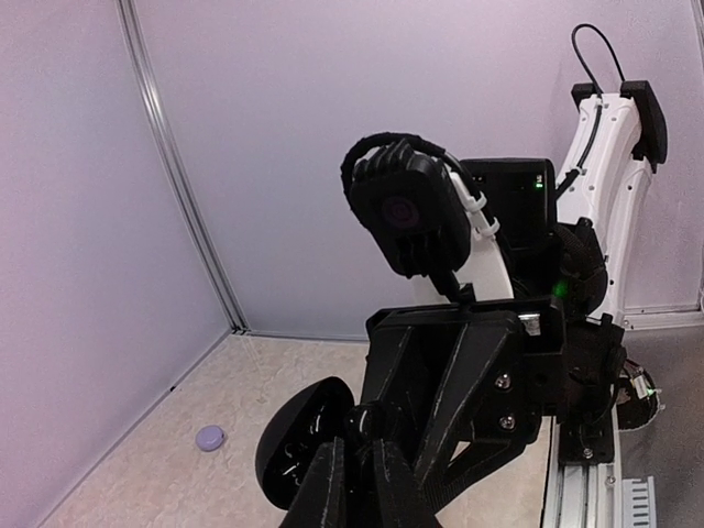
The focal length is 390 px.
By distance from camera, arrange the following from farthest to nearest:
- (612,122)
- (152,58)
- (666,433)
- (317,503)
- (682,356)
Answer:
(152,58), (682,356), (666,433), (612,122), (317,503)

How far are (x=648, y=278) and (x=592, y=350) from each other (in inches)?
11.94

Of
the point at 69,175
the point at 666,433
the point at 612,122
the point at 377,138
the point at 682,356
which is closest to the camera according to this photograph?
the point at 377,138

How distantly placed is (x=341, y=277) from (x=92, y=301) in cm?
49.5

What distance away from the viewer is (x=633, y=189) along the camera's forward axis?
1.128 ft

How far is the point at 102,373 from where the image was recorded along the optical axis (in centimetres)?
62.3

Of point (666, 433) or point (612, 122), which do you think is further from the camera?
point (666, 433)

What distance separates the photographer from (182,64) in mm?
679

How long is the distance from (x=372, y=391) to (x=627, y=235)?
36.5 cm

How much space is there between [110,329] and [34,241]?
228 mm

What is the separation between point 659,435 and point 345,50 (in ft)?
2.31

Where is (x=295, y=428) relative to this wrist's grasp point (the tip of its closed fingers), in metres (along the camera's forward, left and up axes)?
(0.017, 0.019, 0.000)

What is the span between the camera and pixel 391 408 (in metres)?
0.13

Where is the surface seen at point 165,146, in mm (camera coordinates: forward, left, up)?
(776, 421, 264)

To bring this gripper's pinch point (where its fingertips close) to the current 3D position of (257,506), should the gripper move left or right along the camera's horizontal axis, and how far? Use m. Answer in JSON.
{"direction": "left", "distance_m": 0.127}

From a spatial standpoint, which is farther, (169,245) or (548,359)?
(169,245)

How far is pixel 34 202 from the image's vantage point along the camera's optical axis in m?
0.52

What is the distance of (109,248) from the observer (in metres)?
0.66

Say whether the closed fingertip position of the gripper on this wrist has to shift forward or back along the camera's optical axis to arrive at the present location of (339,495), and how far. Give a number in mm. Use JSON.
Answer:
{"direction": "back", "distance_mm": 25}

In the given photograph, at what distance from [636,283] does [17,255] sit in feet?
3.43

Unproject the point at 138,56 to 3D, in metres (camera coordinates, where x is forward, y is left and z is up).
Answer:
(0.690, 0.481, 0.465)

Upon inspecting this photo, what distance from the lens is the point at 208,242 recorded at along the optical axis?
0.87 meters

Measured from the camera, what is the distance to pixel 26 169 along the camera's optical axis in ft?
1.64

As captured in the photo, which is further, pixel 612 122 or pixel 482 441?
pixel 612 122

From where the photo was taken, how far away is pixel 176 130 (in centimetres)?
76.5

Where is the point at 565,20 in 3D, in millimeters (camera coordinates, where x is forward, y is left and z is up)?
(403, -291, 335)

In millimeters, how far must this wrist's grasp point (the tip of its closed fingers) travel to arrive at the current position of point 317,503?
30
